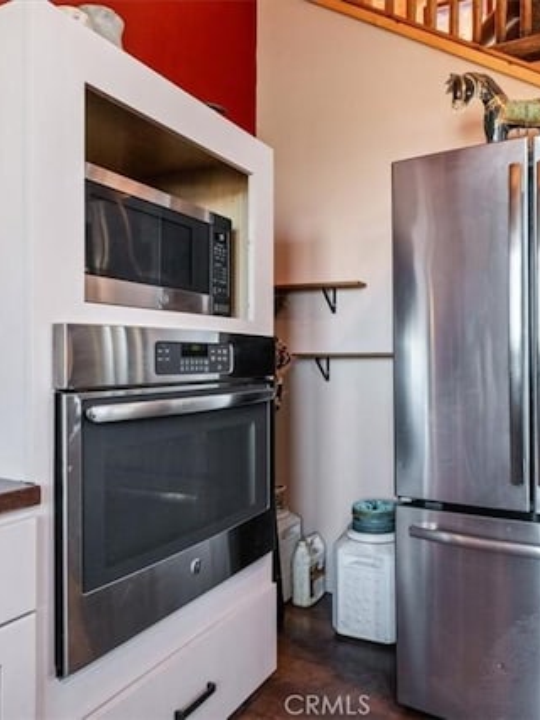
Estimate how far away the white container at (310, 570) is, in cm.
245.9
